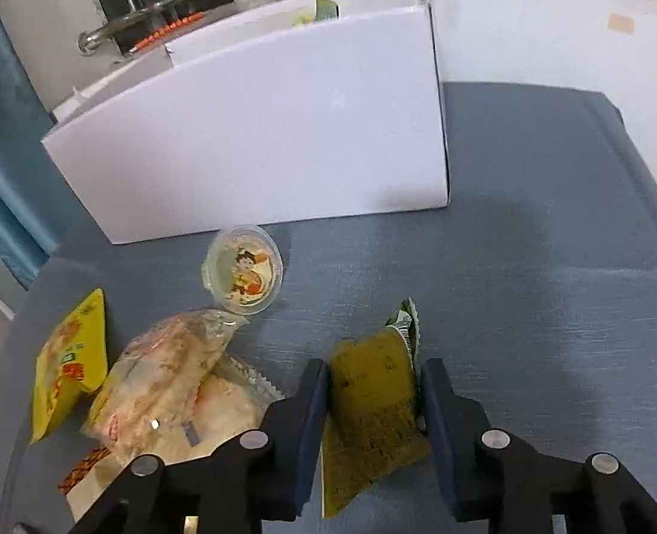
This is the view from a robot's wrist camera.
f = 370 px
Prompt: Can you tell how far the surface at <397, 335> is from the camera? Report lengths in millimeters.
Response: 124

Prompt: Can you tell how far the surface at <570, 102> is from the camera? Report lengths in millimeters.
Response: 264

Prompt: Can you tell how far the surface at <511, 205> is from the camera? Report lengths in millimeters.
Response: 197

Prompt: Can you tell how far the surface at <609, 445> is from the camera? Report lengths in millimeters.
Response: 100

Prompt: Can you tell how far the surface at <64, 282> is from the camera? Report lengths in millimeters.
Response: 287

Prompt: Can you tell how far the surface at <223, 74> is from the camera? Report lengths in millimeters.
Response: 163

